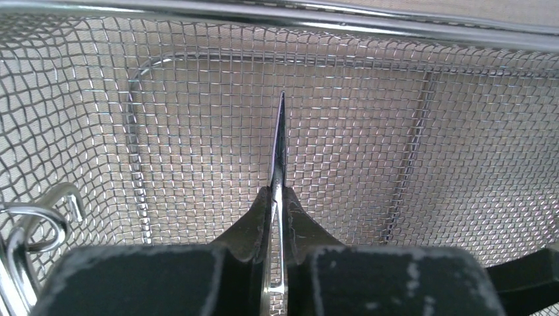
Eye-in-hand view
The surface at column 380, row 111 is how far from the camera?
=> I'd say 157 mm.
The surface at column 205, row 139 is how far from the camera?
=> I'd say 146 mm.
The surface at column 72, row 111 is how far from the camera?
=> I'd say 129 mm.
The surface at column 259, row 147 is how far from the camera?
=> I'd say 153 mm.
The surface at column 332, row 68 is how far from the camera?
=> I'd say 142 mm.
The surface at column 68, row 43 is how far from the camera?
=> I'd say 116 mm.
